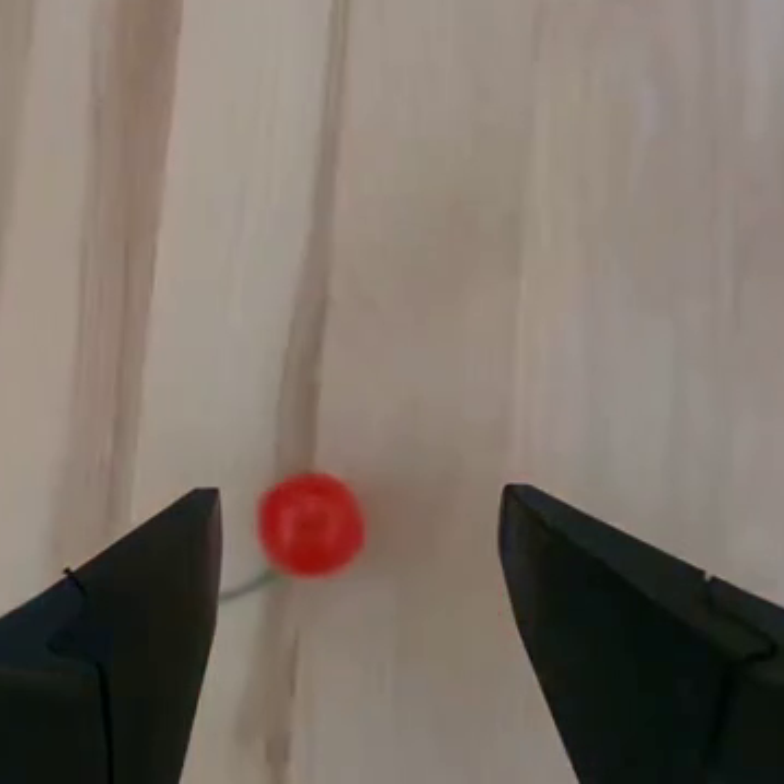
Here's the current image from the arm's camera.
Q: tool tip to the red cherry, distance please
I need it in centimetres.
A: 4.9 cm
